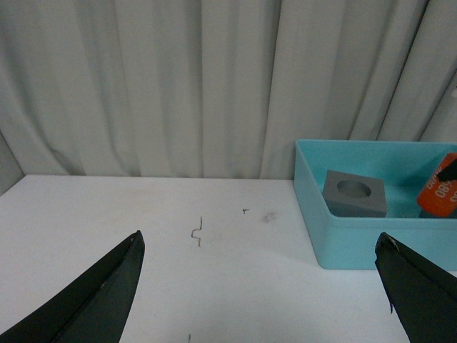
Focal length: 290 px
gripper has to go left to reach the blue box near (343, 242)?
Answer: No.
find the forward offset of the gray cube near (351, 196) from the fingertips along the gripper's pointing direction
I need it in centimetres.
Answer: 28.3 centimetres.
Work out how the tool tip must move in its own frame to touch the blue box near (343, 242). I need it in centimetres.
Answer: Right by 14.2 centimetres, down by 19.1 centimetres and forward by 19.9 centimetres.
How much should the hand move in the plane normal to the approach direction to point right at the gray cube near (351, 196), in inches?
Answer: Right by 7.1 inches and down by 6.9 inches.
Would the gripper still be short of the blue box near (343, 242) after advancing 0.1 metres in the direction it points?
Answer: Yes.
